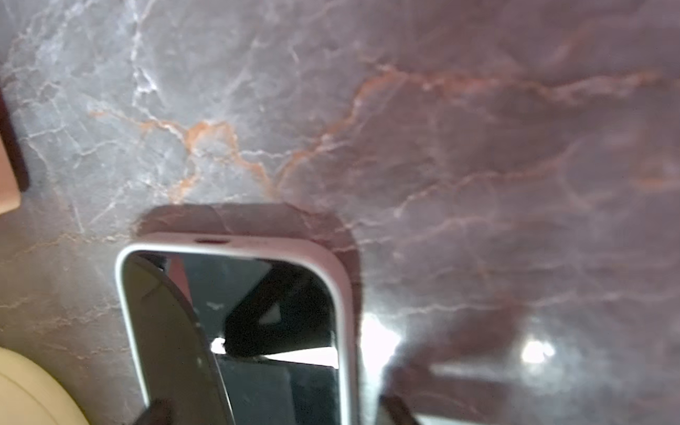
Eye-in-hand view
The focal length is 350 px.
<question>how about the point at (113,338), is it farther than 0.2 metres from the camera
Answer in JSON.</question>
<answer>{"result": false}</answer>
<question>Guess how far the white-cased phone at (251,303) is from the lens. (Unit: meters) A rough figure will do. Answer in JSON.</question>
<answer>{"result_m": 0.09}</answer>
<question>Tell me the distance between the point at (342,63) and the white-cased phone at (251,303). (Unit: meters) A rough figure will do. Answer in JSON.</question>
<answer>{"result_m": 0.06}</answer>
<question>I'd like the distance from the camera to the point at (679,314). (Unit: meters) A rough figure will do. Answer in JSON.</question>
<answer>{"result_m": 0.08}</answer>
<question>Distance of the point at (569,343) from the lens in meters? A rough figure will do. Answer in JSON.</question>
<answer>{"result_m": 0.09}</answer>
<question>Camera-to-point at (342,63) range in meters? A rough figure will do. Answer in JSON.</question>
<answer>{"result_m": 0.08}</answer>
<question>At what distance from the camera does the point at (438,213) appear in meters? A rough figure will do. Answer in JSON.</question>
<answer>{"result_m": 0.09}</answer>
